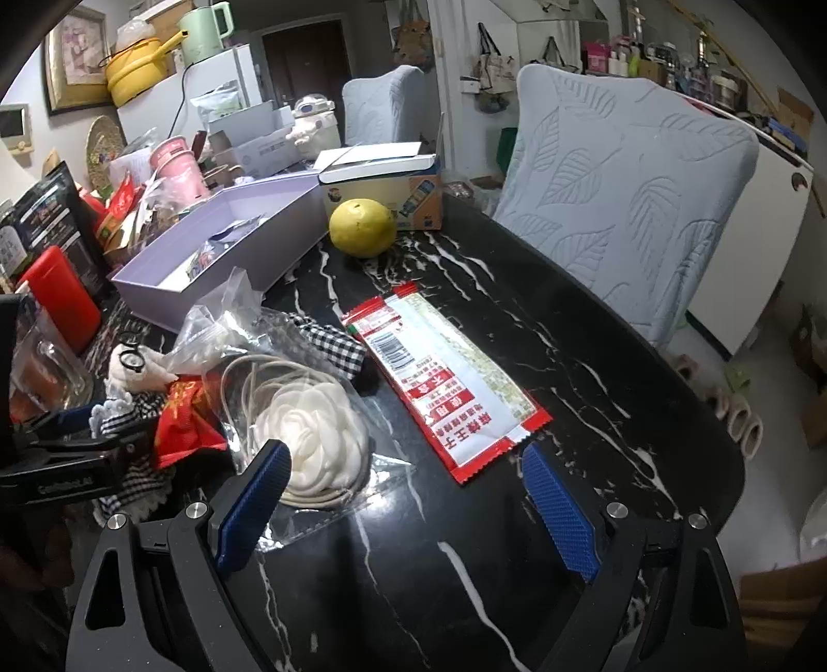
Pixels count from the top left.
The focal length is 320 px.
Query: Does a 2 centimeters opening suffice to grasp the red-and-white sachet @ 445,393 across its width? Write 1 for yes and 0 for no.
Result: 0
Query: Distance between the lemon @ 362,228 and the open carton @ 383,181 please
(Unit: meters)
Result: 0.066
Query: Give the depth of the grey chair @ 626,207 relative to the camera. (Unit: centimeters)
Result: 33.8
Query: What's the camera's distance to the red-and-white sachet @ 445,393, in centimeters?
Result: 16.2
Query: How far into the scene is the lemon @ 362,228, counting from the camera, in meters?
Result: 0.237
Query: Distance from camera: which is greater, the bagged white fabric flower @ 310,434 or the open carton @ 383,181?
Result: open carton
